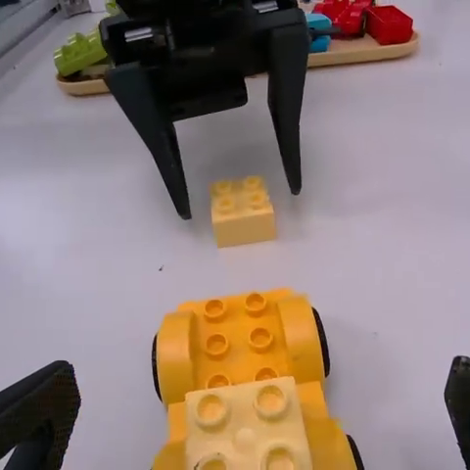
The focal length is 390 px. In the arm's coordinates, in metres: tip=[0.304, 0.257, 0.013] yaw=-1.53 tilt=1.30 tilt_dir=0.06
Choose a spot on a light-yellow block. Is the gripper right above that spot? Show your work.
Light-yellow block: at (248, 421)
Where the gripper would land: (264, 406)
Offset right in the image ≈ -0.004 m
Offset up in the image ≈ -0.003 m
Image right, in the arm's axes = (cos(yaw), sin(yaw)) = (cos(-1.53), sin(-1.53)) = (0.041, -0.999)
Image up, in the arm's axes = (-sin(yaw), cos(yaw)) = (0.999, 0.041)
Move = offset right × image right + offset up × image up = -0.004 × (0.041, -0.999) + (-0.003) × (0.999, 0.041) = (-0.003, 0.004) m
Goal = tip + move = (0.304, 0.257) + (-0.003, 0.004) = (0.301, 0.261) m
Distance to move = √((-0.003)² + 0.004²) = 0.005 m
Lined up (within 0.02 m)? 0.005 < 0.02, so yes
